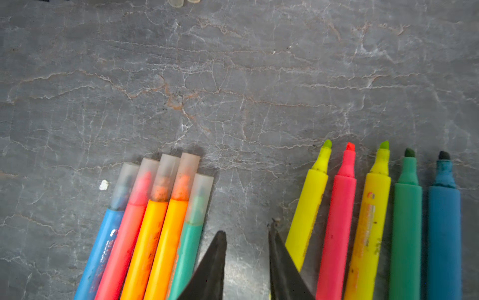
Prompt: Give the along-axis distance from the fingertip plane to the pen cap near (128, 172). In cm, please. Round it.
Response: 5 cm

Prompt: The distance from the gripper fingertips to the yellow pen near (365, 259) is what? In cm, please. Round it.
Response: 9 cm

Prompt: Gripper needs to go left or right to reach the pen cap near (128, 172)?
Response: Left

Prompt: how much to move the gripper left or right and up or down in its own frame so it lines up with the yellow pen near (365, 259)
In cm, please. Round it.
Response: Right: 8 cm and down: 3 cm

